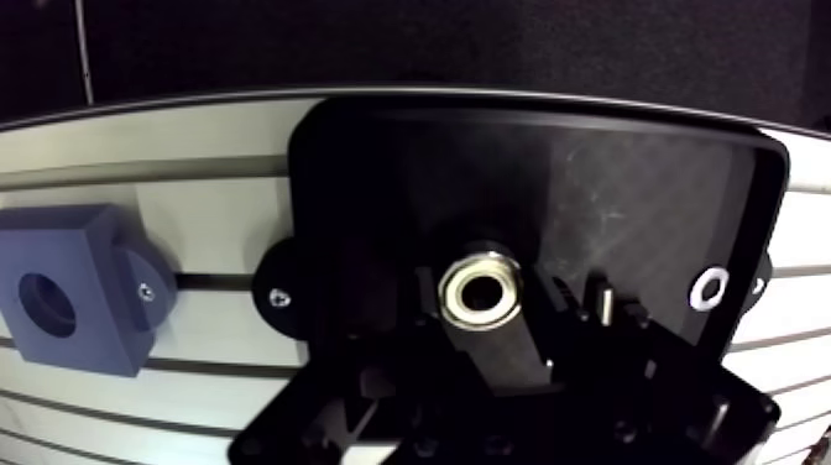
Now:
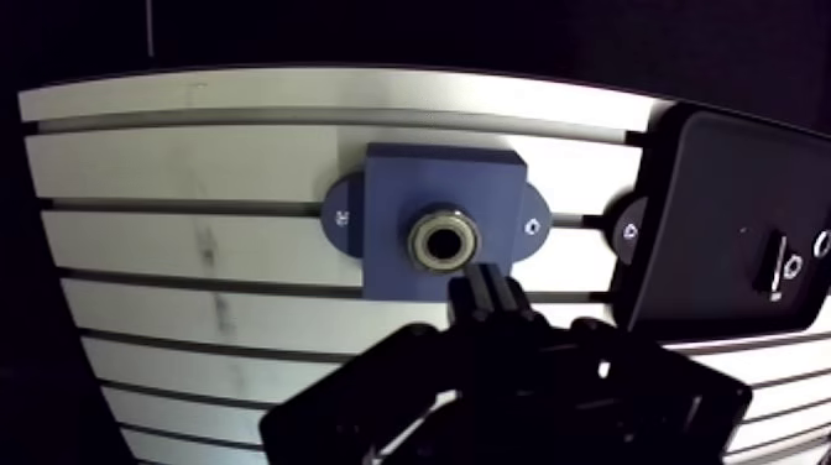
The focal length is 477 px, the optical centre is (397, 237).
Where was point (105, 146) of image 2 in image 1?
out of view
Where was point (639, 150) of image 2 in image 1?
[277, 180]
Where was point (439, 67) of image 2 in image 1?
[30, 119]
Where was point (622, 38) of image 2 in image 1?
[213, 25]
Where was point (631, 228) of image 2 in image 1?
[277, 294]
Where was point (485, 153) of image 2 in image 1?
[70, 212]
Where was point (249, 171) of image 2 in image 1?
out of view
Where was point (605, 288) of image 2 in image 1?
[287, 362]
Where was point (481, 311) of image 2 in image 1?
on the gripper
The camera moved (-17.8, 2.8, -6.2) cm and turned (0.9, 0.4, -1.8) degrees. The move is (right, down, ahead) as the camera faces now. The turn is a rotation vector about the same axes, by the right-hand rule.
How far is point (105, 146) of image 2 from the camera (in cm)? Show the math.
Match in image 1: out of view, so can't triangulate
Depth ≈ 22.7 cm
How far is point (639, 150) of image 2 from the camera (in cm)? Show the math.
Match in image 1: (277, 180)
Lens distortion: too large to triangulate
Depth ≈ 23.1 cm
